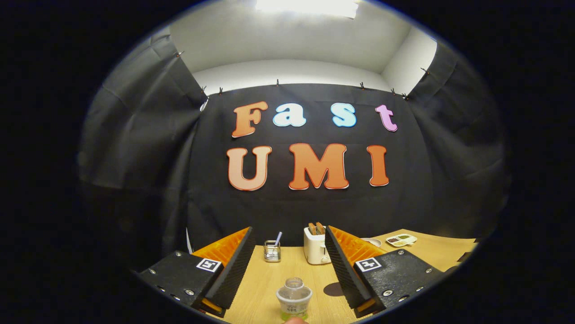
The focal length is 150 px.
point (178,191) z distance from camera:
72.9 cm
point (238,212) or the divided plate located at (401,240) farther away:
point (238,212)
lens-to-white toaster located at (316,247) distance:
47.7 cm
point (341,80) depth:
183.4 cm
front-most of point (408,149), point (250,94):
point (408,149)
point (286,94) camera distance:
110.3 cm
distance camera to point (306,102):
104.7 cm
